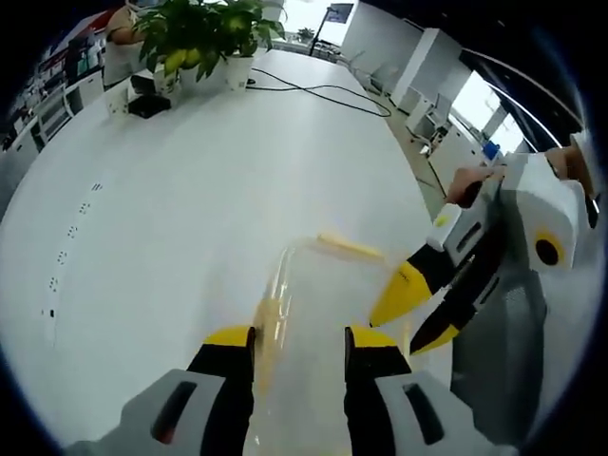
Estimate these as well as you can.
Is the spot at x=313, y=147 further away from the camera than the spot at x=218, y=179? Return a boolean. -> True
In terms of distance to the camera, which is greater: the spot at x=406, y=175 or the spot at x=165, y=128? -> As for the spot at x=406, y=175 and the spot at x=165, y=128, the farther away is the spot at x=406, y=175.
I need to know which is nearer the camera, the spot at x=306, y=114 or the spot at x=273, y=149. -> Between the spot at x=306, y=114 and the spot at x=273, y=149, the one closer to the camera is the spot at x=273, y=149.
The spot at x=297, y=342 — depth? -> From the viewpoint of this photo, the spot at x=297, y=342 is 178 mm away.
